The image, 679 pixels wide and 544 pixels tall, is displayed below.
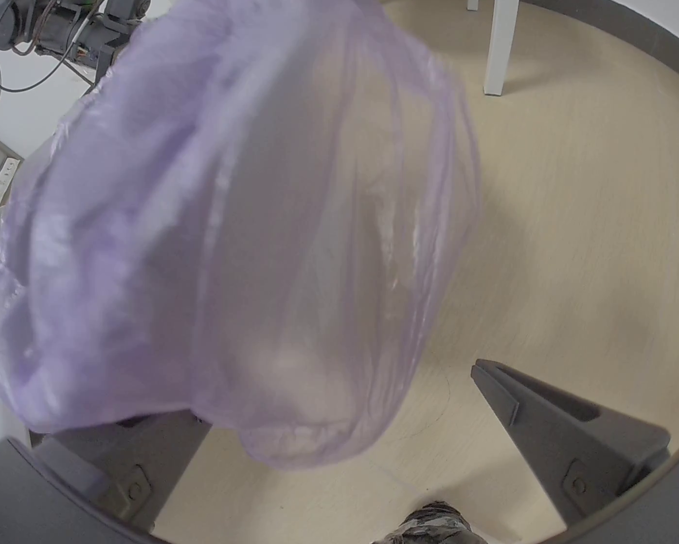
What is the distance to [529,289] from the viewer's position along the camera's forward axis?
0.215m

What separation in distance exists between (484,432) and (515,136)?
0.350 m

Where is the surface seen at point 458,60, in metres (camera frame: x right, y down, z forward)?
(0.210, -0.371, 0.323)

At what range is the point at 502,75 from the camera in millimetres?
246

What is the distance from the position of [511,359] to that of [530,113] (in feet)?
1.095

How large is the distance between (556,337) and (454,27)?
0.611 metres

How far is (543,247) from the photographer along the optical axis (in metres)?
0.219

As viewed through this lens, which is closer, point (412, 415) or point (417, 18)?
point (412, 415)

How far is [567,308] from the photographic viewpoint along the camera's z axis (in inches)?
7.74

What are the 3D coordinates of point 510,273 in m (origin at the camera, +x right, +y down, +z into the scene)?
(0.174, 0.005, 0.225)

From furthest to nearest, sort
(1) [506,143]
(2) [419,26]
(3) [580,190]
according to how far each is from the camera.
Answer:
(2) [419,26] → (1) [506,143] → (3) [580,190]

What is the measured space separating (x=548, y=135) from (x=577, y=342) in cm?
26.8

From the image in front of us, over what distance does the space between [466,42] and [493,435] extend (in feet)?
2.039

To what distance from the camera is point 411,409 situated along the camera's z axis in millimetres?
221

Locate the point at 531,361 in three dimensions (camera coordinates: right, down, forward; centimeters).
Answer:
(18.1, 9.1, 19.8)

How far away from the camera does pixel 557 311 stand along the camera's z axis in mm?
200

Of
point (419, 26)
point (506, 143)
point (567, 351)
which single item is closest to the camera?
point (567, 351)

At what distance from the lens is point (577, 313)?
0.192 m

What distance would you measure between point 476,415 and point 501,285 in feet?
0.420

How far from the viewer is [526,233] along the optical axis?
0.228 m

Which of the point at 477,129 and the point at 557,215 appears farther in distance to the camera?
the point at 477,129

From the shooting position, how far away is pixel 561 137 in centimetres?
23.7

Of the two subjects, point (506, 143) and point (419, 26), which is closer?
point (506, 143)
